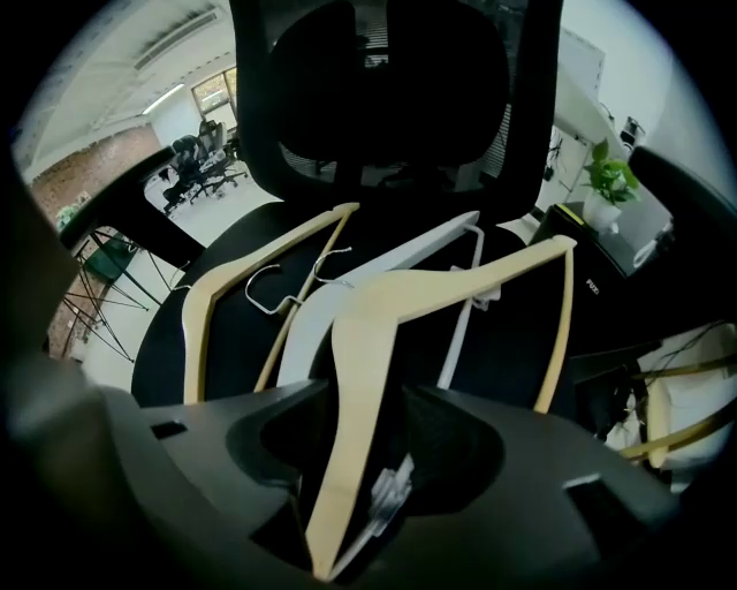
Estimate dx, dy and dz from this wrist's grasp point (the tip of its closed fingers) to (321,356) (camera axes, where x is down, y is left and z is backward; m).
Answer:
(-0.004, 0.027, -0.020)

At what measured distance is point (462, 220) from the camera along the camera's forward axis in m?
0.196

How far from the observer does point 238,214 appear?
1494 mm

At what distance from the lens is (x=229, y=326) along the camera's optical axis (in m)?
0.152

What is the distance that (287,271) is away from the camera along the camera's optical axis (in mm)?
192

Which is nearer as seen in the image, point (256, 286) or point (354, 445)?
point (354, 445)

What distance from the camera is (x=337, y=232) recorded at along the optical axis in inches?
8.86

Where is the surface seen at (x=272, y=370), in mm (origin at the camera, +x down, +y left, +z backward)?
(66, 79, -130)

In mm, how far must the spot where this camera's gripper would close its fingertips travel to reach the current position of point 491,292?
126

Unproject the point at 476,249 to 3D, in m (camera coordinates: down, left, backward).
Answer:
(-0.049, -0.125, -0.175)

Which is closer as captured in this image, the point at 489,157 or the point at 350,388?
the point at 350,388

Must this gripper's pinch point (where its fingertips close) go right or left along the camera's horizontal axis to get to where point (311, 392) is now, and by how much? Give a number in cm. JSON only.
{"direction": "left", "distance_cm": 2.0}

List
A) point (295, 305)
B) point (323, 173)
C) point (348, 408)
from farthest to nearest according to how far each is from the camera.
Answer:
point (323, 173) > point (295, 305) > point (348, 408)

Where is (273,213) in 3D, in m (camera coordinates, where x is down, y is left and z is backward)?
(-0.141, 0.164, -0.273)

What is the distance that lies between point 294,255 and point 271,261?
31 millimetres

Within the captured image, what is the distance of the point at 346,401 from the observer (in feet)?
0.329

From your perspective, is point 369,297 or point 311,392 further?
point 369,297

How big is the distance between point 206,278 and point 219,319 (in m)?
0.067

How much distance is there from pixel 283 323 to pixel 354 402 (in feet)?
0.318

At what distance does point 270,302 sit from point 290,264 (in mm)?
55

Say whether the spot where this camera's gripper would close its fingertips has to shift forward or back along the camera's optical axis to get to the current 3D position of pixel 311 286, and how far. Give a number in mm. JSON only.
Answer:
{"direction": "forward", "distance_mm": 71}

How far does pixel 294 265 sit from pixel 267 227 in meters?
0.114

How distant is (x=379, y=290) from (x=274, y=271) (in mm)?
139

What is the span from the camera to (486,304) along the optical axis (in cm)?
13.2

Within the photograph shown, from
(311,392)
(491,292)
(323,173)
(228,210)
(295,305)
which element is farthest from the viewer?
(228,210)

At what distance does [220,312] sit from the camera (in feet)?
0.524

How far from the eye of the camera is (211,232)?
4.533 ft
